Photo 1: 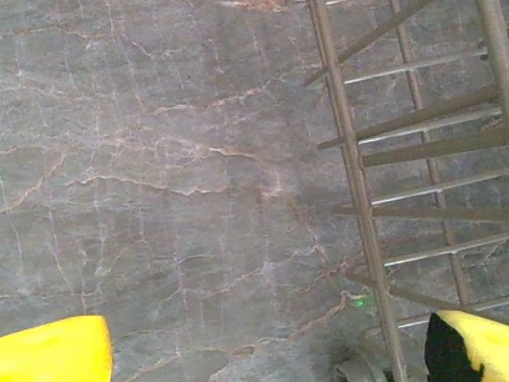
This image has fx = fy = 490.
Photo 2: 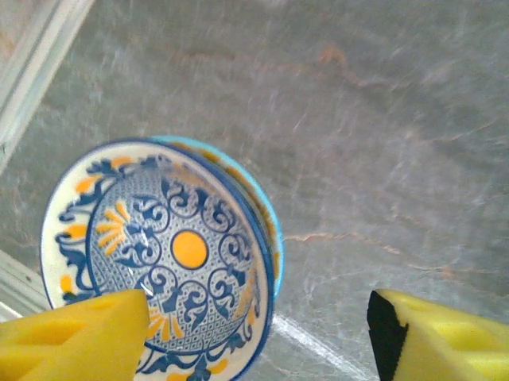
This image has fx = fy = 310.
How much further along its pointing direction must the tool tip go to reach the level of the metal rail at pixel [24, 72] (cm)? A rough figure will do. In the gripper's forward direction, the gap from the tips to the metal rail at pixel [24, 72] measures 20 cm.
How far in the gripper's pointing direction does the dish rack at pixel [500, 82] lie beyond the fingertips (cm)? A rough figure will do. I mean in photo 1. The approach depth from the fingertips to the dish rack at pixel [500, 82] is about 4 cm.
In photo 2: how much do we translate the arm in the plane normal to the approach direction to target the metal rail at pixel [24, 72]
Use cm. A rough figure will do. To center the metal rail at pixel [24, 72] on the tool axis, the gripper moves 19 cm left and 5 cm up.
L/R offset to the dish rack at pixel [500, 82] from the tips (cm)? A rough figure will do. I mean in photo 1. I need to move sideways to line up with the dish rack at pixel [500, 82], and the move is 5 cm right.
